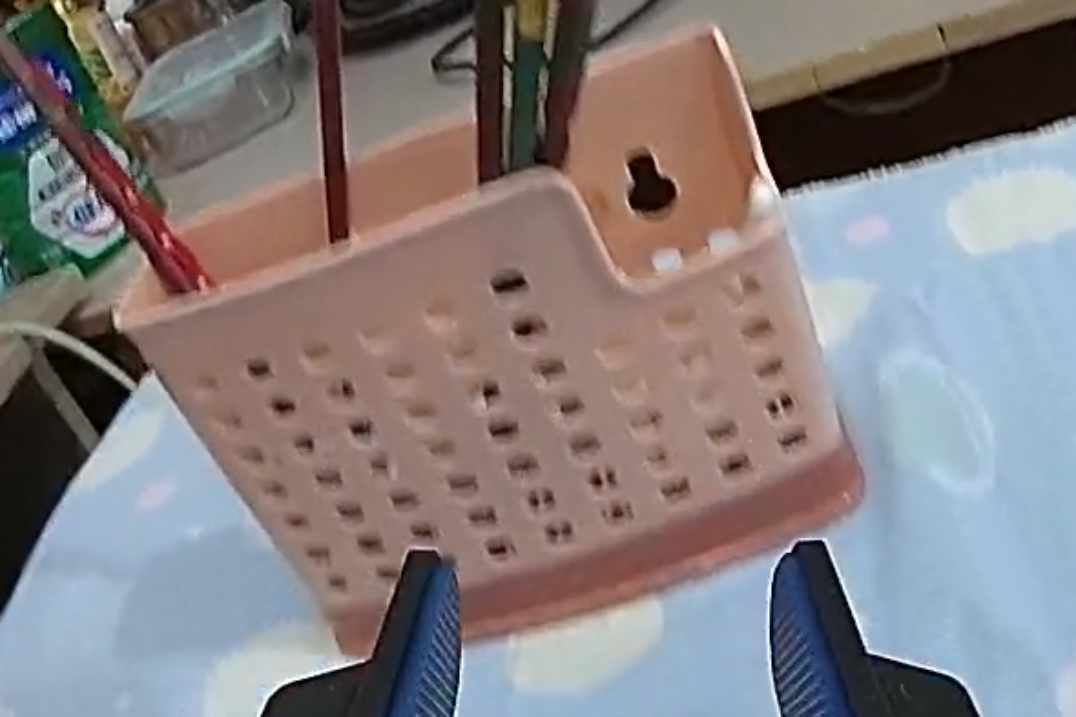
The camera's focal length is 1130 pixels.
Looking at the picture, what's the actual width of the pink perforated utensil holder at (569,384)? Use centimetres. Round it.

Around 18 centimetres, I'd say.

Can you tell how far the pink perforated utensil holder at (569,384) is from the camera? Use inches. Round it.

That's 12 inches.

